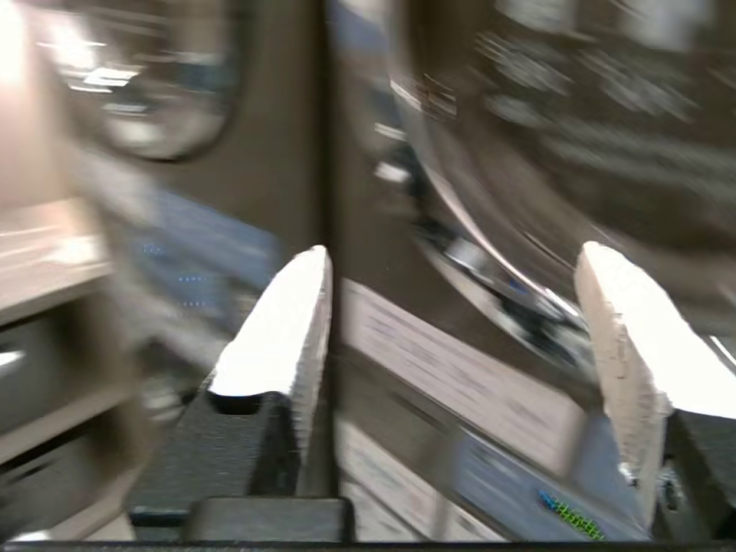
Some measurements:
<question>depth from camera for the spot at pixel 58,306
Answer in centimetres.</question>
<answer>129.4</answer>
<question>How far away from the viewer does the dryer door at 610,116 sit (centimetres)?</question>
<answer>34.4</answer>
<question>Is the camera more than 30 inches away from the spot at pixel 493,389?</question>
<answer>no</answer>
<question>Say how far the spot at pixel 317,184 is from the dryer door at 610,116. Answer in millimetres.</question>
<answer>310</answer>
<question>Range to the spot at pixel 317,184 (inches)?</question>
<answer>21.8</answer>
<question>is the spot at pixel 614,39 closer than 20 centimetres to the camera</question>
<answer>no</answer>
